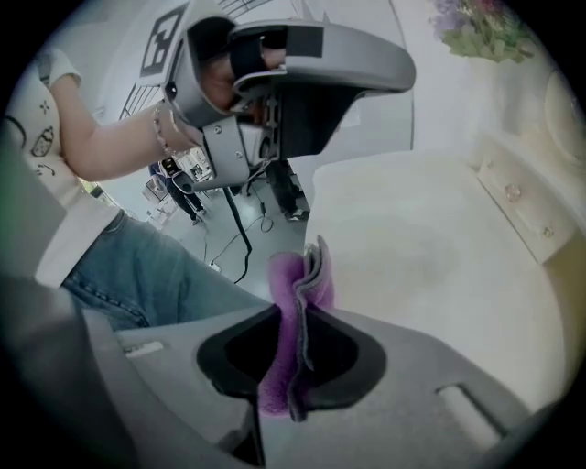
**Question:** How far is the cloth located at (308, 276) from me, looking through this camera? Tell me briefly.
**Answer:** Estimated at 0.110 meters.

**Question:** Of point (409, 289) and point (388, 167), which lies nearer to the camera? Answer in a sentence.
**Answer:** That's point (409, 289).

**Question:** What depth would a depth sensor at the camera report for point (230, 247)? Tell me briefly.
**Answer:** Roughly 1.511 meters from the viewpoint.

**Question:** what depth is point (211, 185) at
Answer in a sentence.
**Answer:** Point (211, 185) sits about 0.102 meters away.

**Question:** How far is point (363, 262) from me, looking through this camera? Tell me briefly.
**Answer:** 0.138 meters, roughly.

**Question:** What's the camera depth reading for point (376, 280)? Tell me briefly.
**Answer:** Looks like 0.121 meters.

